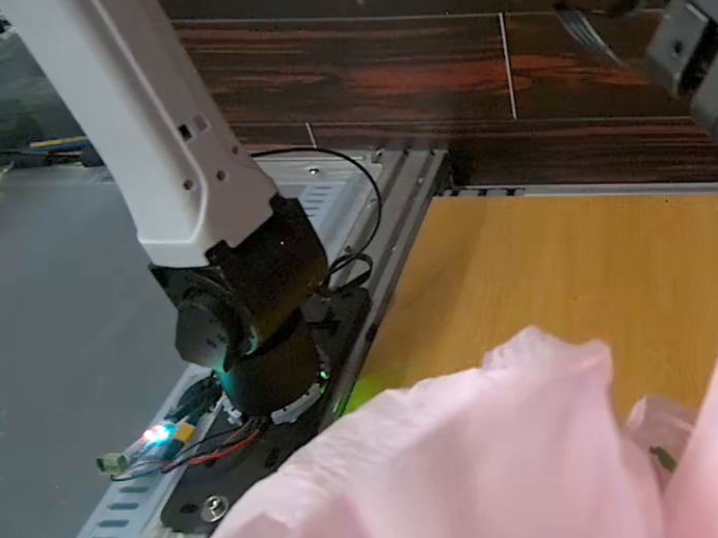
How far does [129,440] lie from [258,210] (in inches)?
8.33

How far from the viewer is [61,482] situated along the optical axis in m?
0.590

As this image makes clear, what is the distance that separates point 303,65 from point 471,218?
24.0 centimetres

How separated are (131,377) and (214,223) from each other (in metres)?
0.234

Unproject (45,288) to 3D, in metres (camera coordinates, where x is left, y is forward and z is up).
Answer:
(0.248, 0.763, -0.010)

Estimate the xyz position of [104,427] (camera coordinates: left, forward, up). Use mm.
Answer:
(162, 616, -102)

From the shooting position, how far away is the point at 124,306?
0.714m

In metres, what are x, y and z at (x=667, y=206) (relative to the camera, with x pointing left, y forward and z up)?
(-0.287, 0.618, 0.052)

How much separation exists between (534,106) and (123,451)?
437mm

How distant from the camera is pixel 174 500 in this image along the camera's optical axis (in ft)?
1.751

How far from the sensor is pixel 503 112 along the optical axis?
2.389ft

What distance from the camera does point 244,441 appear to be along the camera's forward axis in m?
0.545

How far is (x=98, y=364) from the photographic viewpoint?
66.9 cm

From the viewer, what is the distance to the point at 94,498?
57.1 centimetres

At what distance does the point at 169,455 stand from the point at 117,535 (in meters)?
0.048

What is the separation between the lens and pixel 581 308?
0.560 meters

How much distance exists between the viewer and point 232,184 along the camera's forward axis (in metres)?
0.459

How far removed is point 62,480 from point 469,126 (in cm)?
43.1
